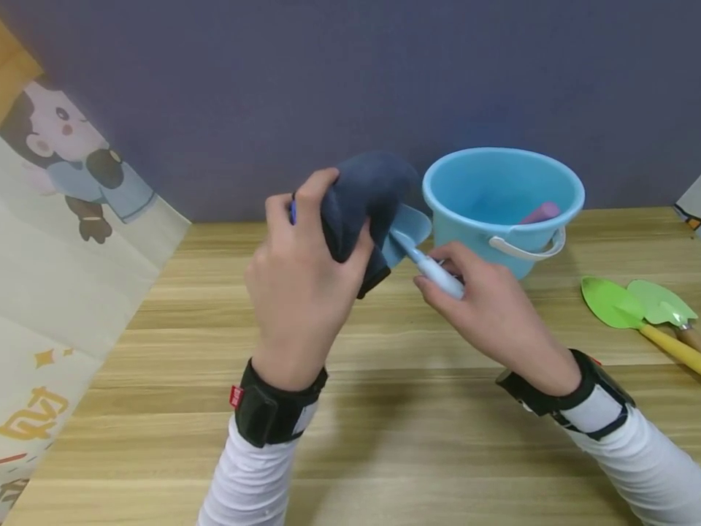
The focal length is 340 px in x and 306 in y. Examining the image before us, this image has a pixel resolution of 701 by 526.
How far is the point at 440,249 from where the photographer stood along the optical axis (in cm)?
30.4

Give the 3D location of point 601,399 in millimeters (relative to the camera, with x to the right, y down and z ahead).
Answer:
(189, 115, 237)

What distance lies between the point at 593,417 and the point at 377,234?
233 millimetres

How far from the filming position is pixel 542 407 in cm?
27.0

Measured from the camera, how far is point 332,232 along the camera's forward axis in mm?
249

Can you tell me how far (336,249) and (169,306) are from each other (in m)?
0.457

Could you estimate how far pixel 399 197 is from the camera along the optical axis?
27.6cm

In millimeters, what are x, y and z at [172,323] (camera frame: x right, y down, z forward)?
(-277, 106, 574)

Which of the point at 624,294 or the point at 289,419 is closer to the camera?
the point at 289,419

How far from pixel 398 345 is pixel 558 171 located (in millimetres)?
352

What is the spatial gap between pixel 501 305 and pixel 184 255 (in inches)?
24.55

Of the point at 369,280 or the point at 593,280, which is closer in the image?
the point at 369,280

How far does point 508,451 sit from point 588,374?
200mm

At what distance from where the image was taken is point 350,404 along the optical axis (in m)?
0.451

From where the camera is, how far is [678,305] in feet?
1.497

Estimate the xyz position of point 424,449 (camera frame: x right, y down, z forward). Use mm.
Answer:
(88, 247, 397)

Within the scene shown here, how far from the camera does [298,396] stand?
10.15 inches

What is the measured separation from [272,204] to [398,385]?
0.329m

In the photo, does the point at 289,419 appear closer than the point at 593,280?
Yes

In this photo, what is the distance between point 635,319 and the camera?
460mm

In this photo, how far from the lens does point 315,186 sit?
238mm
